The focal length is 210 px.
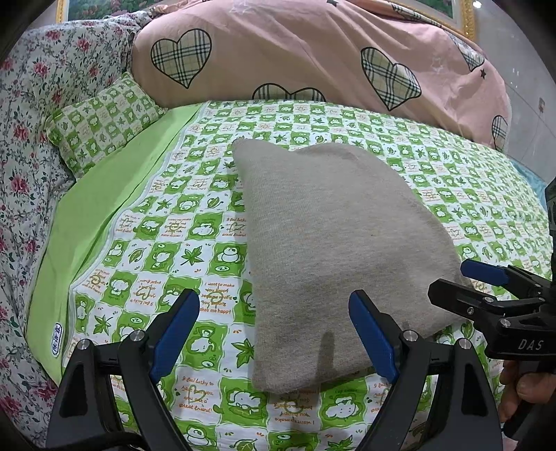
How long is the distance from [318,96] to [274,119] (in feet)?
0.603

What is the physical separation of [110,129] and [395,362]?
2.294ft

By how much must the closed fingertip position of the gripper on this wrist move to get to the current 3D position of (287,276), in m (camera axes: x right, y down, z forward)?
(0.011, -0.001, 0.037)

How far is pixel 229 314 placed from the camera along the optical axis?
0.641 ft

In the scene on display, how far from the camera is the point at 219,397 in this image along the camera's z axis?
13.9 centimetres

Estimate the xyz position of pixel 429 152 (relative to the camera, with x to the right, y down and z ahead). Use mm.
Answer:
(394, -204, 408)

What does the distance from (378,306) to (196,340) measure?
16.6 centimetres

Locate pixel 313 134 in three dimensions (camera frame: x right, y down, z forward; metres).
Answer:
(0.091, -0.222, 0.439)

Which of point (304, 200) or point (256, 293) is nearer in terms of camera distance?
point (256, 293)

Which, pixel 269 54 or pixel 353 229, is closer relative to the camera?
pixel 353 229

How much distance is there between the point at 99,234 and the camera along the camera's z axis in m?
0.255

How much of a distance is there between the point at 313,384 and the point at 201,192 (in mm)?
307

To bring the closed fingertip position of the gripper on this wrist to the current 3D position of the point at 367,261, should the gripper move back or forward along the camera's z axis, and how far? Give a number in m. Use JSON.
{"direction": "forward", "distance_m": 0.045}

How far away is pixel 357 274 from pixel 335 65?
0.594 meters

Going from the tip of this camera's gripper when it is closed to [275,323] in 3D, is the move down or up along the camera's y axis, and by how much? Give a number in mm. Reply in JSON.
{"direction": "down", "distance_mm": 31}

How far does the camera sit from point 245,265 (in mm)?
238

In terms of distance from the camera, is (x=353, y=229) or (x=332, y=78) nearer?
(x=353, y=229)

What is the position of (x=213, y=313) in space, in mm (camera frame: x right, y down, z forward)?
(-59, 79, 197)

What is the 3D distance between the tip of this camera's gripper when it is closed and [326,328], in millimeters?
56

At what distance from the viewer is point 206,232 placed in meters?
0.272

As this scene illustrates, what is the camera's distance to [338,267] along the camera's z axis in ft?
0.559

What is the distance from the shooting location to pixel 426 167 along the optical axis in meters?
0.382

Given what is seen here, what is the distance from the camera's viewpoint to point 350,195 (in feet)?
0.764

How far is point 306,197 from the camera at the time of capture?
225 millimetres

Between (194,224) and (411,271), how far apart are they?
0.881 ft

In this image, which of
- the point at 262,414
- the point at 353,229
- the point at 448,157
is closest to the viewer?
the point at 262,414

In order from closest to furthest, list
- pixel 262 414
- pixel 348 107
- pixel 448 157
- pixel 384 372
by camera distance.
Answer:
pixel 384 372 < pixel 262 414 < pixel 448 157 < pixel 348 107
